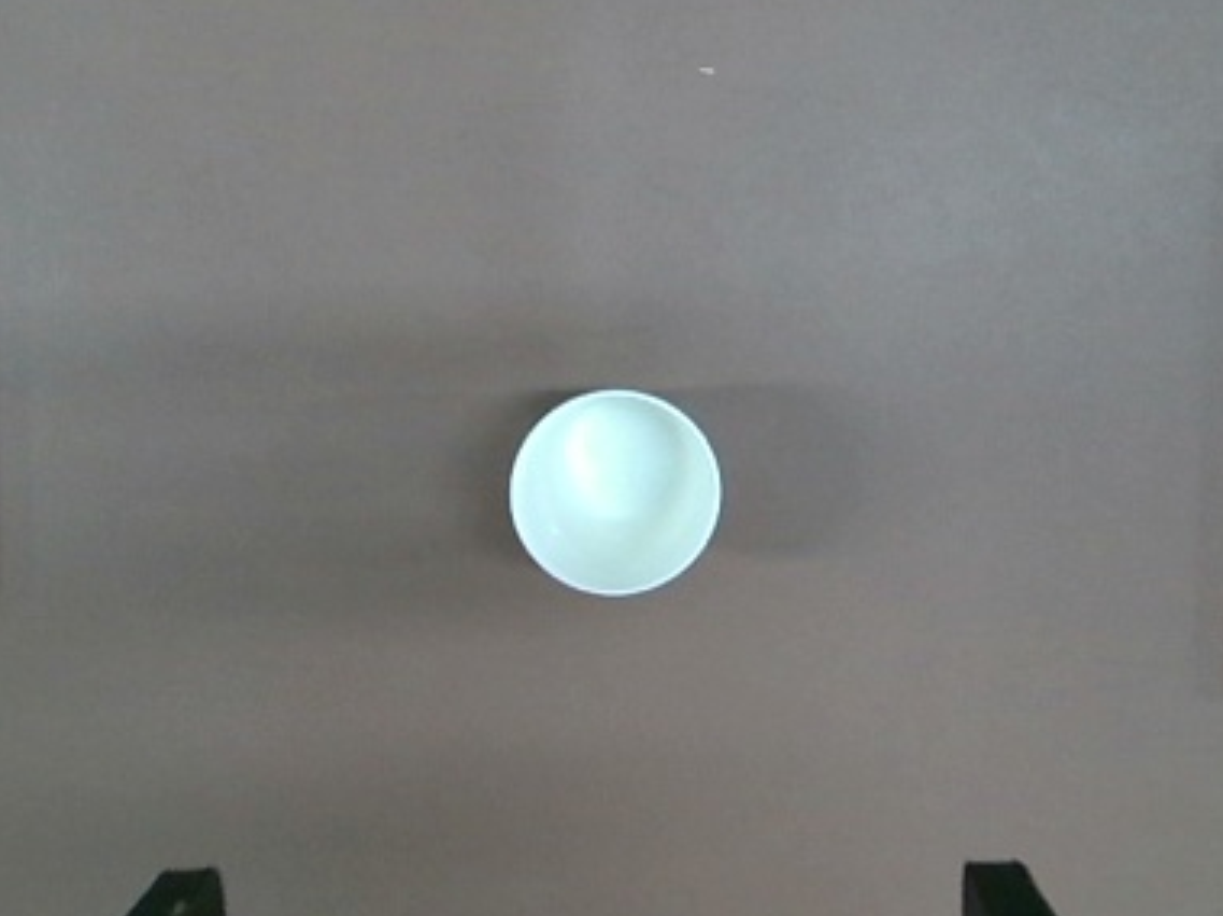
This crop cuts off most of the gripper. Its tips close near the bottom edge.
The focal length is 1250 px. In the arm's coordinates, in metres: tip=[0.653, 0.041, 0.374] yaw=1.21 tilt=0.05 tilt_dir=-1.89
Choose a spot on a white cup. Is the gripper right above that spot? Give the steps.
White cup: pixel (614, 478)
Spot straight below the gripper: (687, 473)
Error right in the image ≈ -0.032 m
Error up in the image ≈ -0.006 m
Image right, in the arm's axes = (cos(yaw), sin(yaw)) = (cos(1.21), sin(1.21)) = (0.353, 0.936)
Image up, in the arm's axes = (-sin(yaw), cos(yaw)) = (-0.936, 0.353)
Move = error right · image right + error up · image up = -0.032 · (0.353, 0.936) + (-0.006) · (-0.936, 0.353) = (-0.006, -0.032) m
New position = tip + move = (0.653, 0.041) + (-0.006, -0.032) = (0.647, 0.009) m
Length of the move = √((-0.006)² + (-0.032)²) = 0.033 m
Lined up (within 0.02 m)? 0.033 ≥ 0.02, so no
